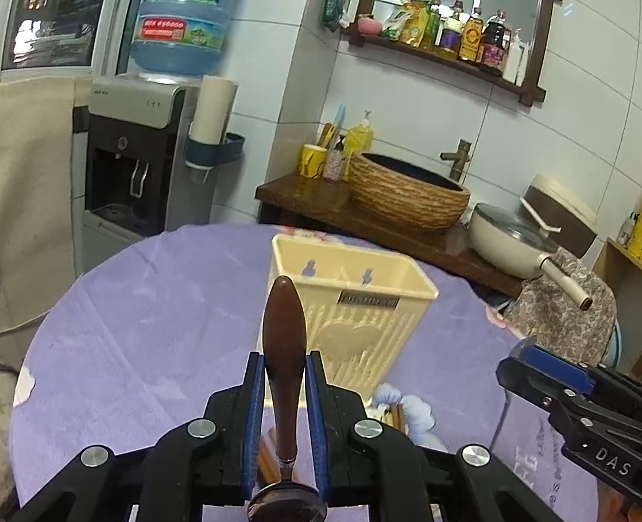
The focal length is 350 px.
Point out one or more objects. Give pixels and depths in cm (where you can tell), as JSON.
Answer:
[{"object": "dark wooden handle", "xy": [283, 339], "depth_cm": 11.1}, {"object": "woven basin", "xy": [408, 192], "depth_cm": 88.7}, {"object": "water dispenser", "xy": [141, 161]}, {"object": "cream two-compartment utensil holder", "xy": [354, 313], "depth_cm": 28.4}, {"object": "white pan", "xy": [511, 238], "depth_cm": 81.3}]

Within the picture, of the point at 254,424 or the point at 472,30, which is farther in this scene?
the point at 472,30

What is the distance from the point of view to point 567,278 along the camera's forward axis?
712mm

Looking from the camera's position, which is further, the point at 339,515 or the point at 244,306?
the point at 244,306

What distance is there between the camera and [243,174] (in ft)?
3.392

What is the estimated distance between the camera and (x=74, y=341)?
30.7 cm

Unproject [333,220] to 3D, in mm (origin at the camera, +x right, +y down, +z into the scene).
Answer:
(33, -107, 935)

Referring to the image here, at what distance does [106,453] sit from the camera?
0.185 ft

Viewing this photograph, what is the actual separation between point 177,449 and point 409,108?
4.348ft

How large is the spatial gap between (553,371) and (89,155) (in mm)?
1095

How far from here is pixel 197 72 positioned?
0.818 m

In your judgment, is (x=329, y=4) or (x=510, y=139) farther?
(x=510, y=139)

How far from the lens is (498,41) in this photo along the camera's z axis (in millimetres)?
908

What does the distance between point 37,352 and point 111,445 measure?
0.142m

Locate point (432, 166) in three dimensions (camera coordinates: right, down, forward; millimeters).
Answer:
(421, -352, 1239)

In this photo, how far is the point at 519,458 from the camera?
0.323 meters

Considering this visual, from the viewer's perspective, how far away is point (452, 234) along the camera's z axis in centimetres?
104.9

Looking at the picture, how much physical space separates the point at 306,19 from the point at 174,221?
699 mm
